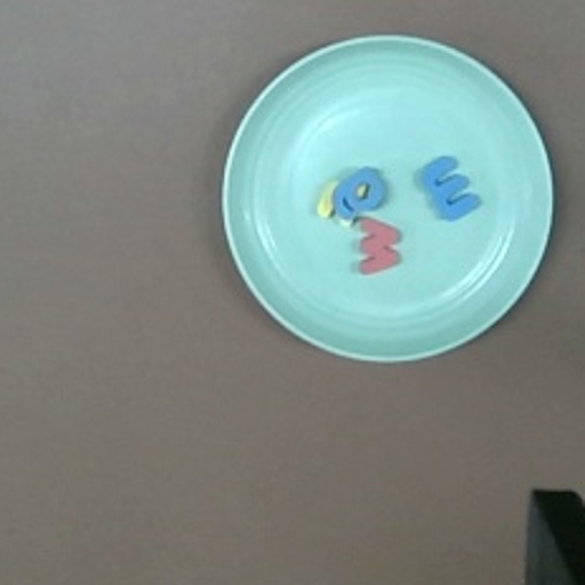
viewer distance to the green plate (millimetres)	609
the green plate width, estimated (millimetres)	199
